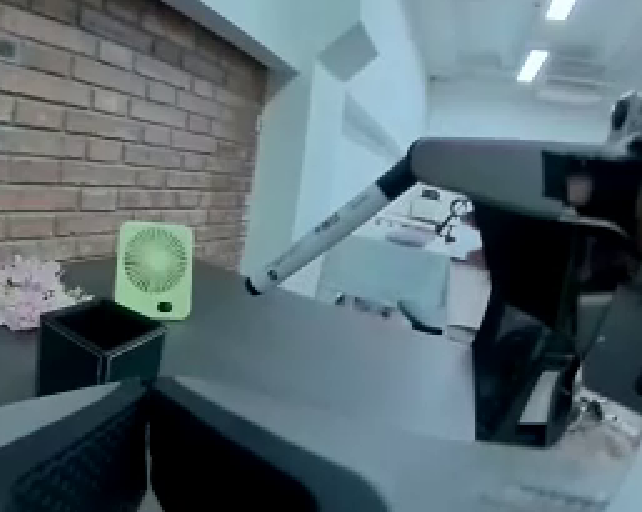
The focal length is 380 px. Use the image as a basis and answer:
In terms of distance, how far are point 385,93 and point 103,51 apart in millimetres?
2530

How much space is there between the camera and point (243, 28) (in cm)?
95.5

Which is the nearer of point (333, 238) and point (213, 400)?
point (213, 400)

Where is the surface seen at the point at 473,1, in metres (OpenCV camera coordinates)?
(1.714, -2.384, 3.492)

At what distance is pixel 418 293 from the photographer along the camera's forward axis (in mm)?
2077

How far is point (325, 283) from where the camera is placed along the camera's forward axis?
221.9cm

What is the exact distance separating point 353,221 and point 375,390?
1.329ft

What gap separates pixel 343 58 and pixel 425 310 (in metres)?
1.00

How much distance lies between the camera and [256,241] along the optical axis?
1.51m

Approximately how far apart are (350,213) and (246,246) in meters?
1.33

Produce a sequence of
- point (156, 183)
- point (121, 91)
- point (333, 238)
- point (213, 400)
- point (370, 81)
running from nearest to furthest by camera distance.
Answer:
point (213, 400)
point (333, 238)
point (121, 91)
point (156, 183)
point (370, 81)

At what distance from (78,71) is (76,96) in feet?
0.19

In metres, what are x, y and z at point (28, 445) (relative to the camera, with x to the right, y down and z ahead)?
(-0.056, 0.044, 0.060)

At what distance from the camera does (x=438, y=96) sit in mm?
5124

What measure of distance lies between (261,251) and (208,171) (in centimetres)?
44.3

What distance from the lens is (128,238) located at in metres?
0.57

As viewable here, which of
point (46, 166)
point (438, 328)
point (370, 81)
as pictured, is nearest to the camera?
point (46, 166)

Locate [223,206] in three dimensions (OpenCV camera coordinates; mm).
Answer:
(-335, -175, 1313)

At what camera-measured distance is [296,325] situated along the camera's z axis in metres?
0.74

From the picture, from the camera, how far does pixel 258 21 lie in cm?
101.7

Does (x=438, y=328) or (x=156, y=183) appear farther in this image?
(x=438, y=328)

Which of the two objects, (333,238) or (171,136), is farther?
(171,136)

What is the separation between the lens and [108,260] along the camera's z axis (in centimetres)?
80.7
